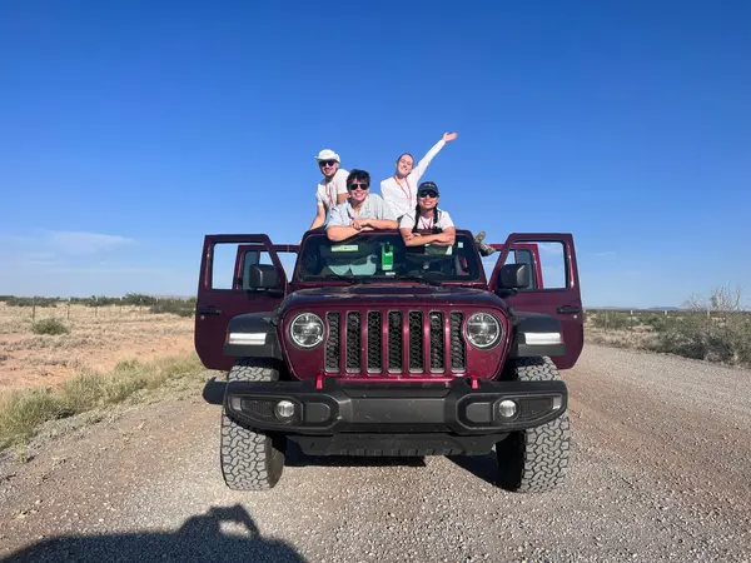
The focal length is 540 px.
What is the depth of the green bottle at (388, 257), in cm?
479.3
